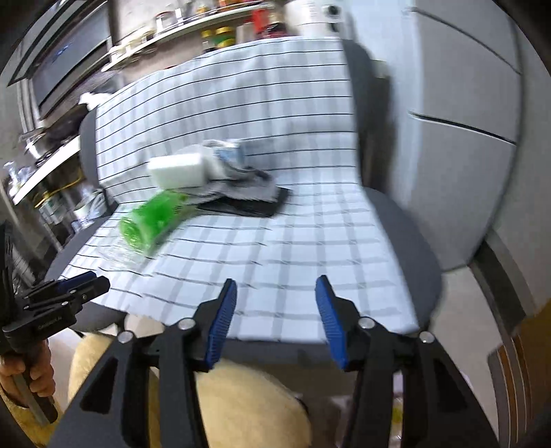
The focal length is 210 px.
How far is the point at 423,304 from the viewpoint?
0.192m

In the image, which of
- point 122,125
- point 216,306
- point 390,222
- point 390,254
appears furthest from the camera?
point 122,125

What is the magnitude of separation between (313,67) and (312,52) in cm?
4.2

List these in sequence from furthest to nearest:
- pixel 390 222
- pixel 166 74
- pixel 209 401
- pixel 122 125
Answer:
pixel 122 125
pixel 166 74
pixel 390 222
pixel 209 401

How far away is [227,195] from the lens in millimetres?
358

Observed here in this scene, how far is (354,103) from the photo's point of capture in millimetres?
359

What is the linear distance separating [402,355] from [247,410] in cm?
18.6

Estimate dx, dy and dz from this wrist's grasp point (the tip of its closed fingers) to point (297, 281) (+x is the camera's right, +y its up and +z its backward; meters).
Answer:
(0.026, -0.022, -0.122)

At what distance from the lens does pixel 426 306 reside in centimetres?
19.1

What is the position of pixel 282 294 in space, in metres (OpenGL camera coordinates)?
(0.009, -0.071, -0.239)

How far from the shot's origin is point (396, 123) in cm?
44.4

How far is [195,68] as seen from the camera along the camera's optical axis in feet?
1.117

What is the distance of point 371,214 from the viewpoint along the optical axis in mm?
331

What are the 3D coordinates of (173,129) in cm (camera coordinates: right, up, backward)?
(-22.8, 23.1, -39.7)

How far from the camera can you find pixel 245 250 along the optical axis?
0.306m

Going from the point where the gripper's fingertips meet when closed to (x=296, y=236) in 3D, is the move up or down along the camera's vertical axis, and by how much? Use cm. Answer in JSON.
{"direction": "up", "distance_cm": 3.0}

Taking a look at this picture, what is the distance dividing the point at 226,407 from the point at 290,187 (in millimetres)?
410

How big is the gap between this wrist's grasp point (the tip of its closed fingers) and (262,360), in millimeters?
116

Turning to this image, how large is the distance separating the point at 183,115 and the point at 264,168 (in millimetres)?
224

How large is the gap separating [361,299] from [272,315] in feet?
0.331

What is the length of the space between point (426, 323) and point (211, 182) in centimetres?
40.8

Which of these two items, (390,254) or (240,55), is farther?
(240,55)

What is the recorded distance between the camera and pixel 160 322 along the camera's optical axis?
0.216 m

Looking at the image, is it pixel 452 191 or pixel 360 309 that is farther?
pixel 452 191

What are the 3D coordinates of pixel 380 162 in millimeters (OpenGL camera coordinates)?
(321, 215, -565)

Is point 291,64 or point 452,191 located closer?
point 291,64

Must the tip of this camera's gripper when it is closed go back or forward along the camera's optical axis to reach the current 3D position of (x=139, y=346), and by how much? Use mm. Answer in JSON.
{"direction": "back", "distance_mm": 67}
